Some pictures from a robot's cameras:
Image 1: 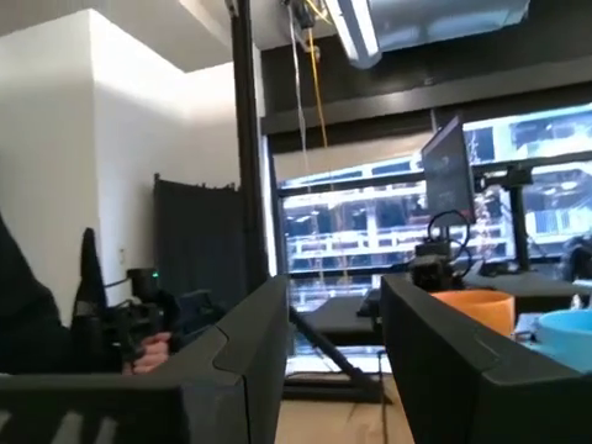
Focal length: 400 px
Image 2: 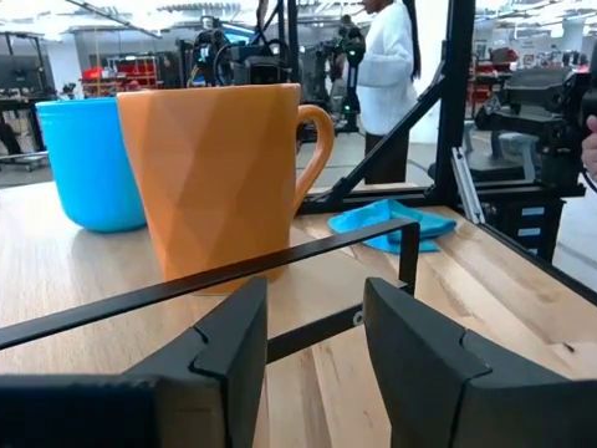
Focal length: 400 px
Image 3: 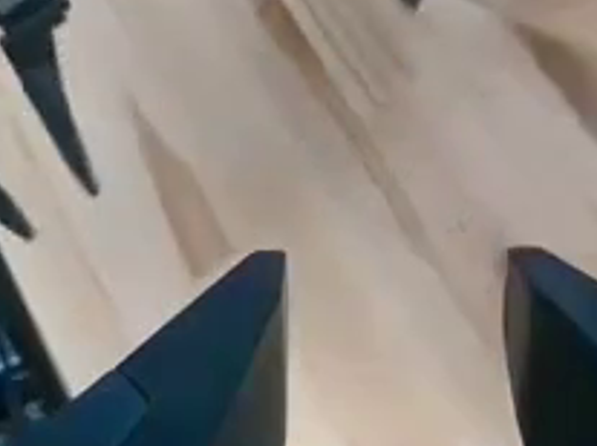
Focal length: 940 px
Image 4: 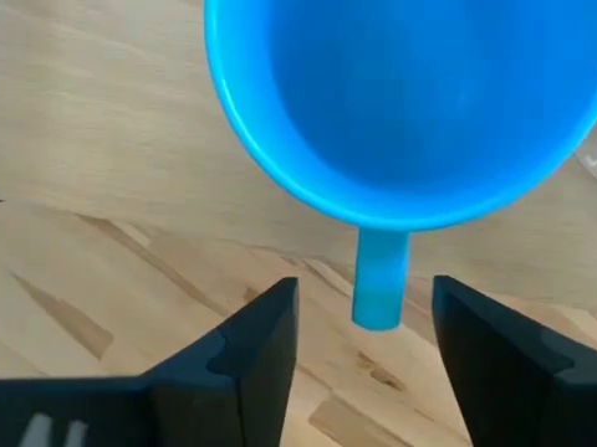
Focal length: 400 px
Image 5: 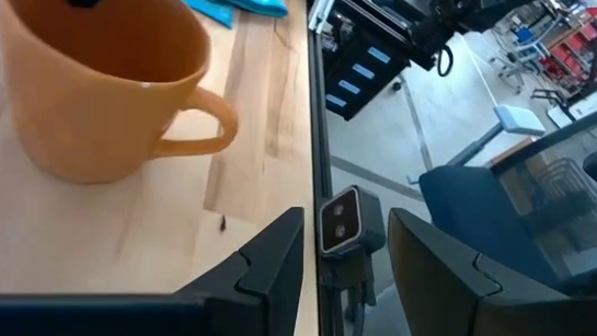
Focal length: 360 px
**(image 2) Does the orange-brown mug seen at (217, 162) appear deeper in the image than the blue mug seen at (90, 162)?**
no

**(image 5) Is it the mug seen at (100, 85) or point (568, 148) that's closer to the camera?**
The mug seen at (100, 85), it seems.

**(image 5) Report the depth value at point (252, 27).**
The depth is 0.41 m.

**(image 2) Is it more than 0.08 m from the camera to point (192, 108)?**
yes

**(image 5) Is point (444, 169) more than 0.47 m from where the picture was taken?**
yes

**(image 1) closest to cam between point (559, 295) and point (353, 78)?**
Point (559, 295) is closer to the camera.

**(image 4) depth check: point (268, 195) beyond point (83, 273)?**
no

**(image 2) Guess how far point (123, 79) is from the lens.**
Point (123, 79) sits about 5.18 m away.

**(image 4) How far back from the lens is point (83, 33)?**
I'd say 0.19 m.

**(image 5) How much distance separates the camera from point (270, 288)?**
Its depth is about 0.06 m.

